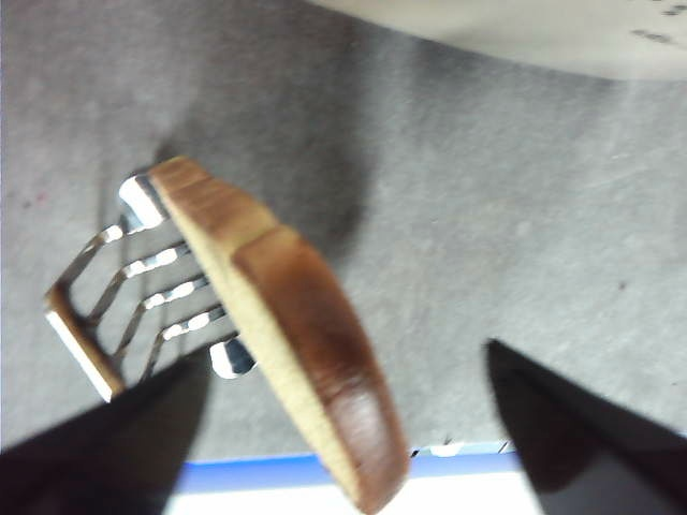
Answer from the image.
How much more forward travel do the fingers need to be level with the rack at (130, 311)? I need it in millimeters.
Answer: Around 101 millimeters to go.
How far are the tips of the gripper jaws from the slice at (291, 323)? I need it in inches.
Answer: Roughly 1.4 inches.
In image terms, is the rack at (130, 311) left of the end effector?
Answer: Yep
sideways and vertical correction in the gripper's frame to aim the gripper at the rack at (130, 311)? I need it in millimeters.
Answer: Move the gripper 108 millimeters to the left and 37 millimeters down.
